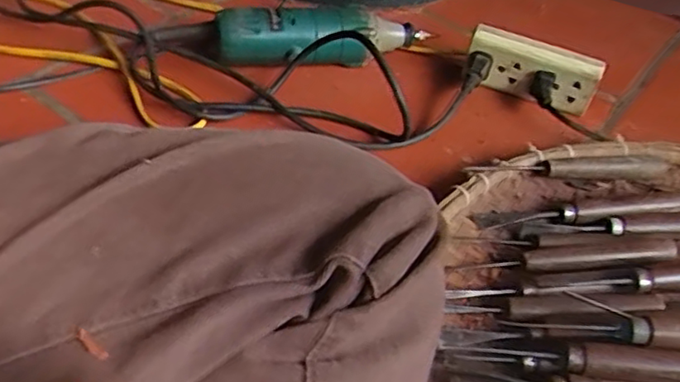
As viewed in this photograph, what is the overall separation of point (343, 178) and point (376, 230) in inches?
1.61

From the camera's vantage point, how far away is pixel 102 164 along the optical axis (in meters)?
0.292

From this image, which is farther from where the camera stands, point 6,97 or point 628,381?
point 6,97

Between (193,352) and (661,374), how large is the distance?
0.915 feet

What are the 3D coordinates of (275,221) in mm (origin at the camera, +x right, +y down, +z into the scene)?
(-29, 13, 287)

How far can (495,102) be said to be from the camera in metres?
0.642

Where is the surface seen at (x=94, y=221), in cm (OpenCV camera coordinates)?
(-10.1, 1.2, 27.0)

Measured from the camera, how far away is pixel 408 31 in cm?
65.9

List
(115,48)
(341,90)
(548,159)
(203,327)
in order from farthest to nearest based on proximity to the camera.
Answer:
1. (341,90)
2. (115,48)
3. (548,159)
4. (203,327)

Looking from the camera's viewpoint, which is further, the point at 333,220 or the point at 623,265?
the point at 623,265

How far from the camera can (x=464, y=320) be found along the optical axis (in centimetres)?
42.7

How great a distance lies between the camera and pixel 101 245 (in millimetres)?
266

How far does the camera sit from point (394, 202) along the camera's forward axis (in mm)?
302

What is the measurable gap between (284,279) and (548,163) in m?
0.331

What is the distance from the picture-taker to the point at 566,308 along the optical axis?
0.426 metres

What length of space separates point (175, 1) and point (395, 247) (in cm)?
50.7

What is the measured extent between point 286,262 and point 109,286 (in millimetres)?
71

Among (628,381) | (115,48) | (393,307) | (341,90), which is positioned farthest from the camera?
(341,90)

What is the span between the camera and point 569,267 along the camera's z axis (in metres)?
0.457

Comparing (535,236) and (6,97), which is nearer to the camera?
(535,236)

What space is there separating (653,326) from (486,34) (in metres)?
0.354

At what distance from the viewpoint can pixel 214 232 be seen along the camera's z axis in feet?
0.910

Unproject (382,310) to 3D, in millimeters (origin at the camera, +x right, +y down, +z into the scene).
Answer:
(18, 51, 277)
